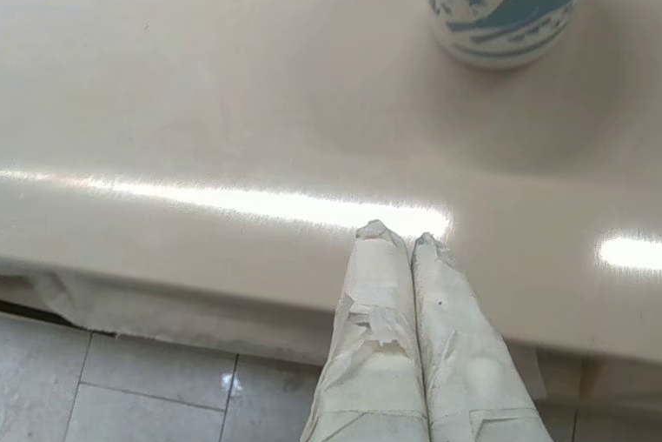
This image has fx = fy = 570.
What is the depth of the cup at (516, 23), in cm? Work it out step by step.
Actual size ≈ 4.8 cm
Opposite edges: (429, 23), (567, 23)
Size in pixels = 567 − 429 = 138 px
Depth = focal length × actual size / size in pixels = 570 × 4.8 / 138 = 19.8 cm
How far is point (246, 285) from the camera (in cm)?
20.5
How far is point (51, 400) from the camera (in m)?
1.181
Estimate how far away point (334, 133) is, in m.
0.213
